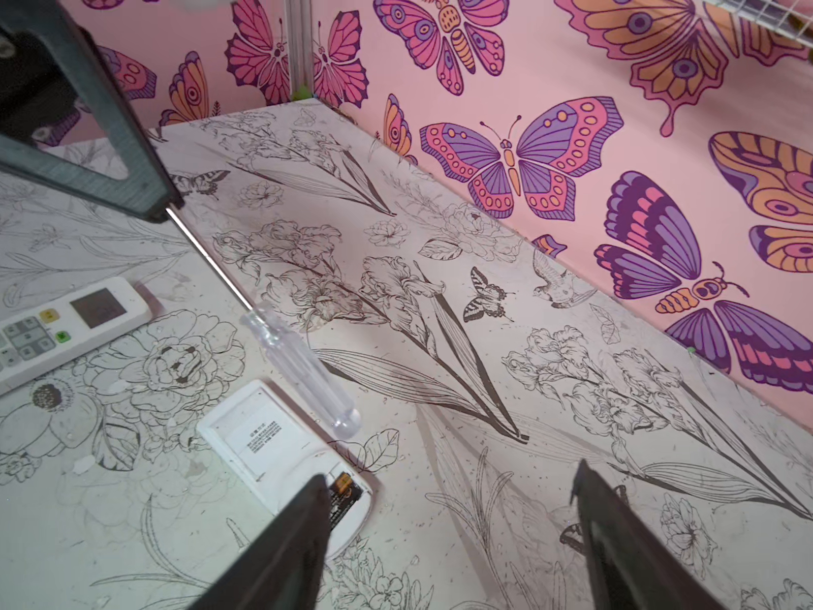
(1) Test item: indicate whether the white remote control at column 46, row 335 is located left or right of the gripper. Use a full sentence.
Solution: The white remote control at column 46, row 335 is positioned to the gripper's left.
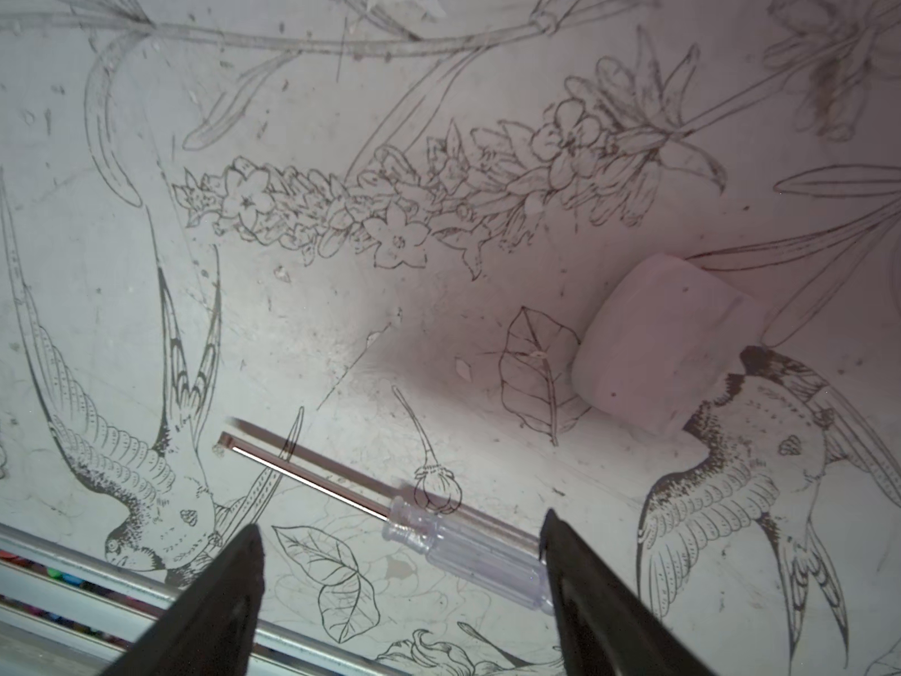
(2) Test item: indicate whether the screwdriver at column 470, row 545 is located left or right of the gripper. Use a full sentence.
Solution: The screwdriver at column 470, row 545 is positioned to the gripper's right.
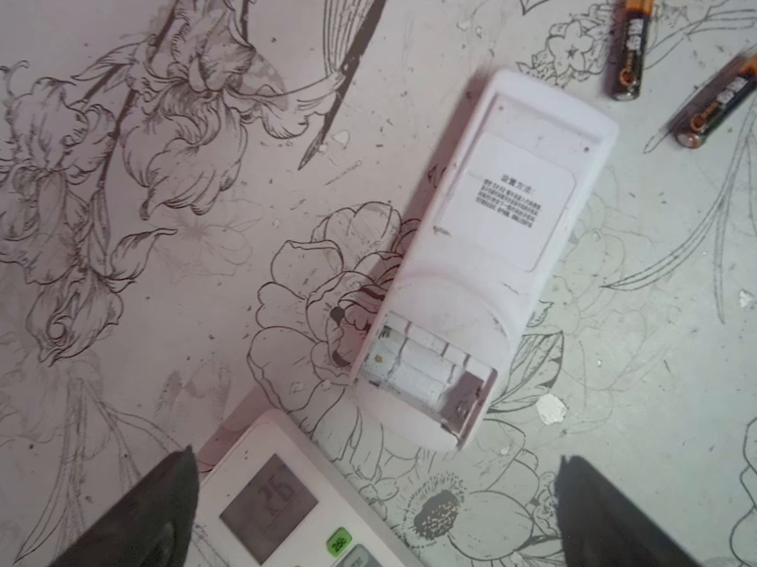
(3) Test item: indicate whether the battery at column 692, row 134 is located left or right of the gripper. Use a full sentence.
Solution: The battery at column 692, row 134 is positioned to the gripper's right.
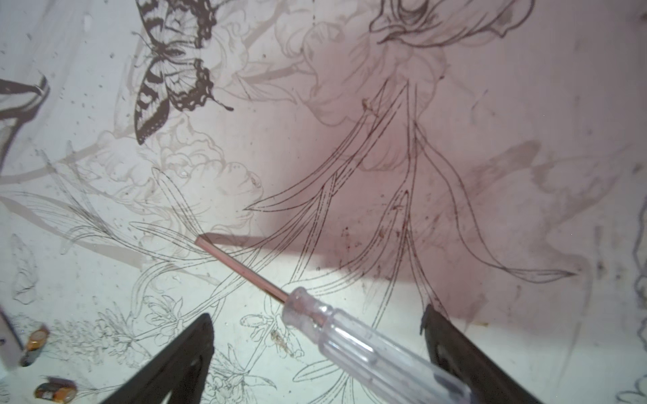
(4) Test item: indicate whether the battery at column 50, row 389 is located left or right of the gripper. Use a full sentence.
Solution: The battery at column 50, row 389 is positioned to the gripper's left.
